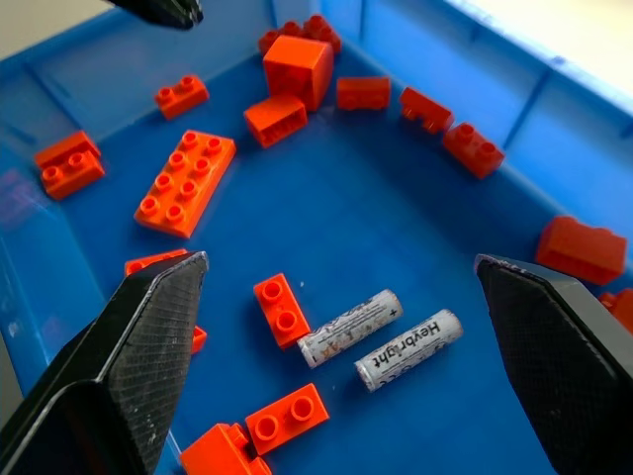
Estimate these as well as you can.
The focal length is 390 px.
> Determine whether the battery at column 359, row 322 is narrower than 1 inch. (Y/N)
Y
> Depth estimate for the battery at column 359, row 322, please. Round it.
16 centimeters
